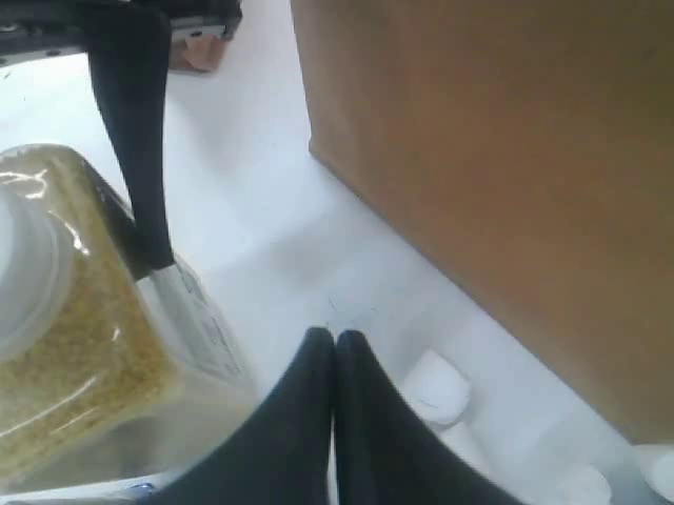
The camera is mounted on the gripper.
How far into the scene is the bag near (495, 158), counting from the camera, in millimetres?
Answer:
That's 148 millimetres.
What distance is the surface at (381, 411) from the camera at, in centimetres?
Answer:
It's roughly 8.3 centimetres from the lens.
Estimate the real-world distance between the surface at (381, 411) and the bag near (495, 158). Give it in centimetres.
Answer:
I get 9.0 centimetres.
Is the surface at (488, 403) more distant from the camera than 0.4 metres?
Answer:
No
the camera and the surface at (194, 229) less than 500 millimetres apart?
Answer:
Yes
